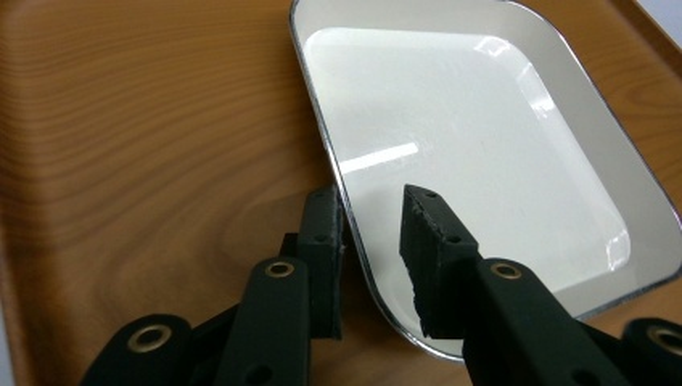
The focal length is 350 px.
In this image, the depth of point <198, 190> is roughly 11.5 centimeters.
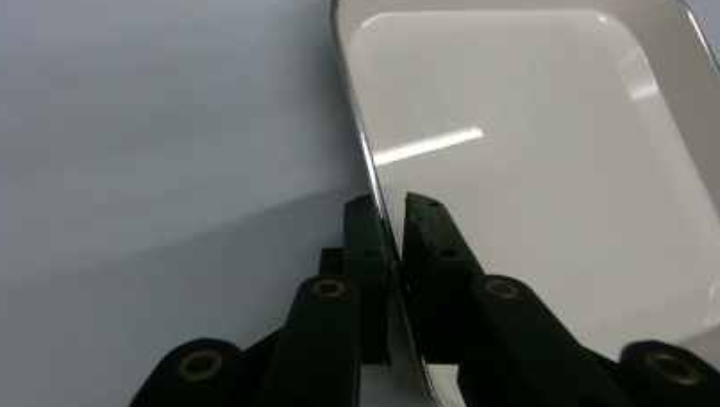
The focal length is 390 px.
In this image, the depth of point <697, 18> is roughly 18.9 centimeters.
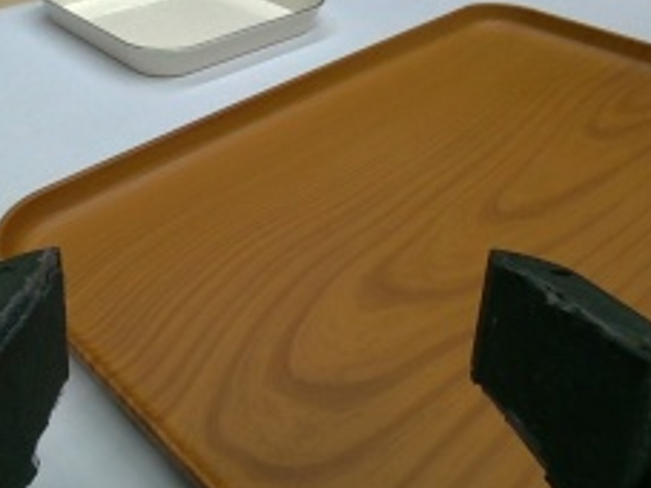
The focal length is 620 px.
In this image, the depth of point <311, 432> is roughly 18.2 centimeters.
